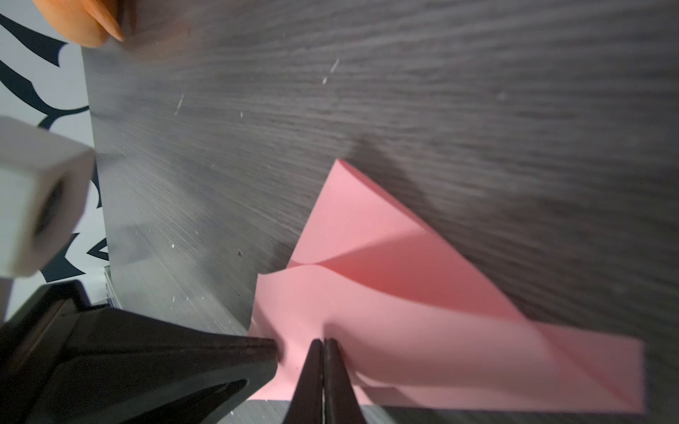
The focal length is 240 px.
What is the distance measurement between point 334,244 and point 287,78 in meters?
0.064

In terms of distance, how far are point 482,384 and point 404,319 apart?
24 mm

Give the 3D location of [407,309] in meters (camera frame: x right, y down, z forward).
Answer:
(0.025, 0.027, 0.073)

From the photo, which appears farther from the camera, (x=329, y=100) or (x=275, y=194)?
(x=275, y=194)

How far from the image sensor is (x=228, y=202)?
0.453ft

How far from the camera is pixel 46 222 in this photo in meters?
0.066

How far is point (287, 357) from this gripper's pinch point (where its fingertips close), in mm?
28

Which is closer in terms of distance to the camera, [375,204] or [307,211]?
[375,204]

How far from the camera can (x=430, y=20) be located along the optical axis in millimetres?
60

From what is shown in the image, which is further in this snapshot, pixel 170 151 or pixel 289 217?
pixel 170 151

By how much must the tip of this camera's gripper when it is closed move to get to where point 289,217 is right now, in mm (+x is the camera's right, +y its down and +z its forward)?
(-15, -49, 11)

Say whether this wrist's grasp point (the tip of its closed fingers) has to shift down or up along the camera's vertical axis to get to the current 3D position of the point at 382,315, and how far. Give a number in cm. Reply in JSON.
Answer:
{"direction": "up", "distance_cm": 1.9}

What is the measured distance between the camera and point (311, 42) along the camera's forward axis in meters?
0.085

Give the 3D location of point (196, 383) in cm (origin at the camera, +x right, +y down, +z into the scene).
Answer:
(-5.1, 6.3, 9.5)

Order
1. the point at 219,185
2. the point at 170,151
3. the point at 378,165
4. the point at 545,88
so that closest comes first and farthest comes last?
the point at 545,88, the point at 378,165, the point at 219,185, the point at 170,151

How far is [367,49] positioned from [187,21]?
0.135 metres

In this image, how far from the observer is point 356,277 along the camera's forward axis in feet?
0.274

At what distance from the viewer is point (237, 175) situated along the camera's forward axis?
128 millimetres

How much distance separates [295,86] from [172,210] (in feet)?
0.551

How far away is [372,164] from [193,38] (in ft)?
0.463

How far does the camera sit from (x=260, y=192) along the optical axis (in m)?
0.116

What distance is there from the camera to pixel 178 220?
0.198 m

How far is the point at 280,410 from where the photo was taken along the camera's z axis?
131 millimetres

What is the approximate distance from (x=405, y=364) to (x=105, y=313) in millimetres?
123

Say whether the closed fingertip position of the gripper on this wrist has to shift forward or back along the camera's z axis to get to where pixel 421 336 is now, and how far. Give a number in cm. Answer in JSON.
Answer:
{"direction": "back", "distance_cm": 2.3}

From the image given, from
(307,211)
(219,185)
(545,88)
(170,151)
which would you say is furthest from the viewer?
(170,151)

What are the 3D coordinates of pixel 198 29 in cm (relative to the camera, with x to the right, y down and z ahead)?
(-7.2, -9.9, 13.6)
